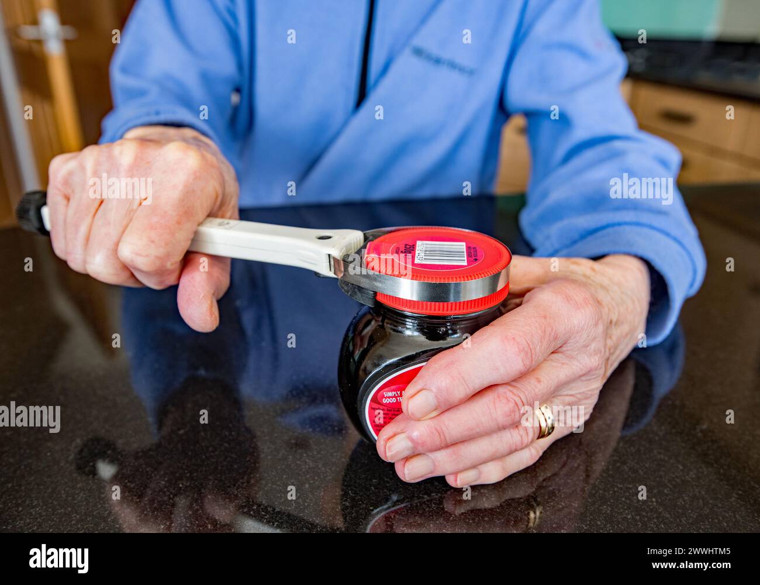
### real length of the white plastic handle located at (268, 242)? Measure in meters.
Approximately 0.147 meters.

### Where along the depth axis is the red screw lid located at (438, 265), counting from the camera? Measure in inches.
Approximately 13.4 inches.

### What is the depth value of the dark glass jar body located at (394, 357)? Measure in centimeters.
Approximately 34.1 centimeters.

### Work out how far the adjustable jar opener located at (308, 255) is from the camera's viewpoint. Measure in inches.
Approximately 14.7 inches.

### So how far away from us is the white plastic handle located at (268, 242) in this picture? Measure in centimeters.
Approximately 37.8 centimeters.

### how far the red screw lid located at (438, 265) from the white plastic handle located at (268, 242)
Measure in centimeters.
Approximately 8.6 centimeters.

